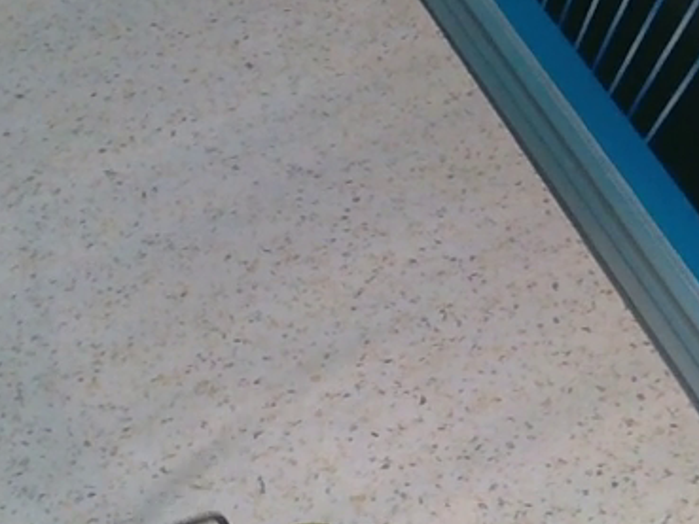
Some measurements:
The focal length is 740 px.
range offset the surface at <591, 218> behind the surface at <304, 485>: 6.2 centimetres.
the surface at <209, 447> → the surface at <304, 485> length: 4.9 centimetres.
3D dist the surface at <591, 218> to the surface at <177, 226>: 22.3 centimetres.
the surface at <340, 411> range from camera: 35.6 centimetres.
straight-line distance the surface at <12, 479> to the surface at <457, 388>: 21.7 centimetres.
